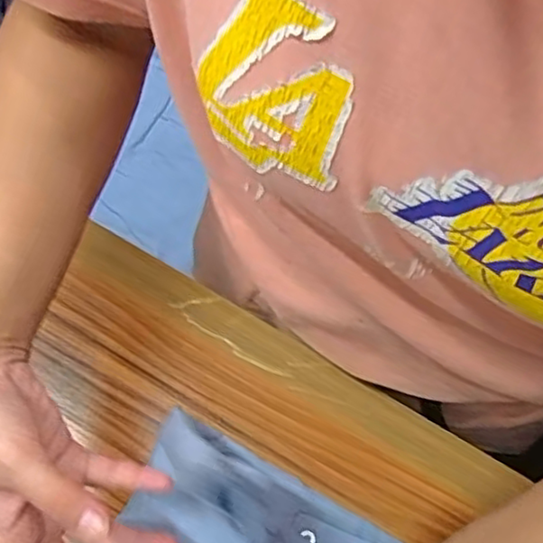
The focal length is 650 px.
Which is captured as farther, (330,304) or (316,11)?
(330,304)

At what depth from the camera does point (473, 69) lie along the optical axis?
18.7cm

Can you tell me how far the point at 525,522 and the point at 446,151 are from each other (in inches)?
7.73

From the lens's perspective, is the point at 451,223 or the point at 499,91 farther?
the point at 451,223

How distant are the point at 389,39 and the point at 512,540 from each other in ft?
0.762

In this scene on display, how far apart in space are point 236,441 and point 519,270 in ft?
0.875

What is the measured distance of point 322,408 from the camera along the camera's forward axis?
0.445m

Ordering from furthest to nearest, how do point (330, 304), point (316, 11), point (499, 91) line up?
point (330, 304) → point (316, 11) → point (499, 91)

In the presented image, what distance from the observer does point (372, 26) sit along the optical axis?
0.204 metres

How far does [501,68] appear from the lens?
0.605 ft

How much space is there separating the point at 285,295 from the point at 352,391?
10.7 cm

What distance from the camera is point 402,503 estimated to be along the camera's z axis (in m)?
0.413

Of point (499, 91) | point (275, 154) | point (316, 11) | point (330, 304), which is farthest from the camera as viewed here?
point (330, 304)

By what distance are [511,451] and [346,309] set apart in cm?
27.0

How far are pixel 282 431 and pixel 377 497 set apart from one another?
0.076 meters

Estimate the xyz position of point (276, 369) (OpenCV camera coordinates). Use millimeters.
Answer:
(4, 71, 454)

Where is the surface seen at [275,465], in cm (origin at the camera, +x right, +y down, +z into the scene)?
(0.3, 13.2, 42.4)

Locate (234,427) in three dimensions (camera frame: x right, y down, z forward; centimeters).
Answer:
(-2.6, 10.8, 43.7)

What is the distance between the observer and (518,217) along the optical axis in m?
0.202

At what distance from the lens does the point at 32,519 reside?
11.70 inches

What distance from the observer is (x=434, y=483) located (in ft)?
1.379

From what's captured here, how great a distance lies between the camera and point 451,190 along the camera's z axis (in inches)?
8.55

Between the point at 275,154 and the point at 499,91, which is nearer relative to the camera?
the point at 499,91
